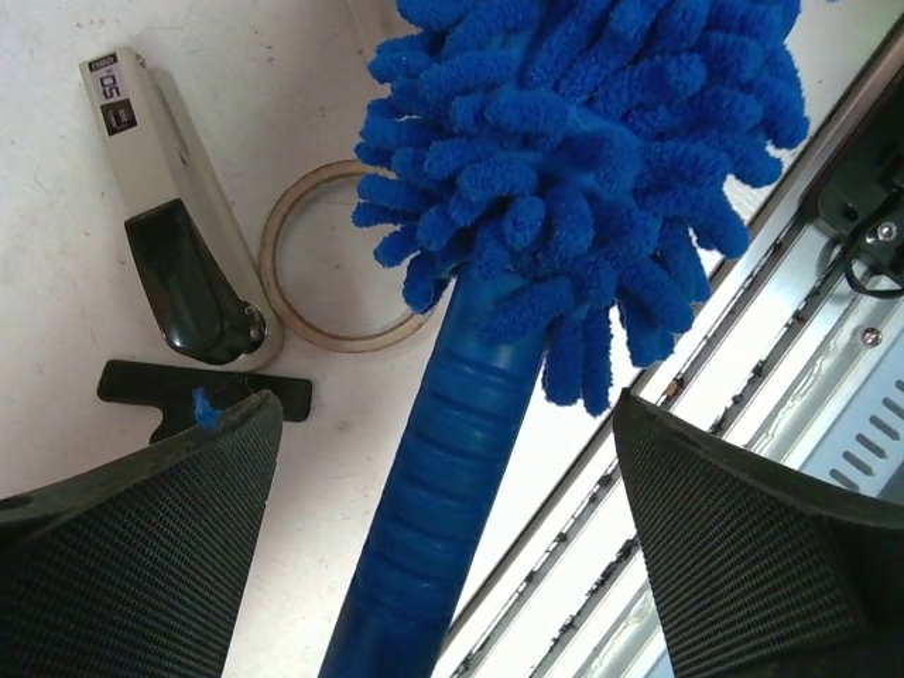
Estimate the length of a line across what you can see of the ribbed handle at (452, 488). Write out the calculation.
Actual size: about 2.2 cm
Edges: (392, 467), (492, 502)
Size in pixels = sqrt((492 - 392)^2 + (502 - 467)^2) = 106 px
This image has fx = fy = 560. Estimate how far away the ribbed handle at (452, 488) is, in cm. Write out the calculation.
Distance from the camera = focal length * actual size / size in pixels = 560 * 2.2 / 106 = 11.6 cm
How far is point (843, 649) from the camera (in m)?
0.067
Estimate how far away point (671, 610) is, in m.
0.113
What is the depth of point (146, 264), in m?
0.218
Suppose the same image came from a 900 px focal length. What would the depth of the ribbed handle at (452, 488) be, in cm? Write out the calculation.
Distance from the camera = focal length * actual size / size in pixels = 900 * 2.2 / 106 = 18.7 cm
